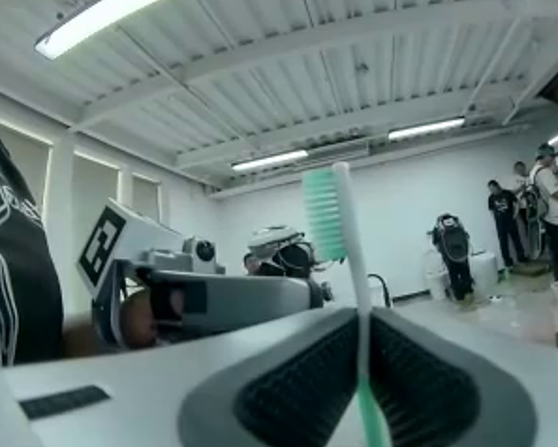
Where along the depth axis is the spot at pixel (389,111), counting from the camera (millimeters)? Roughly 3282 mm.
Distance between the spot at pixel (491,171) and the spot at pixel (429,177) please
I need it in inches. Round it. 43 in
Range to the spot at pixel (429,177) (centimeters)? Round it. That's 400 cm.
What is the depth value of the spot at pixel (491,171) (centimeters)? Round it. Somewhere near 364 cm.
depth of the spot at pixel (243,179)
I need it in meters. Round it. Roughly 4.80 m.
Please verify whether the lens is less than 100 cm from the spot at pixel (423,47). no
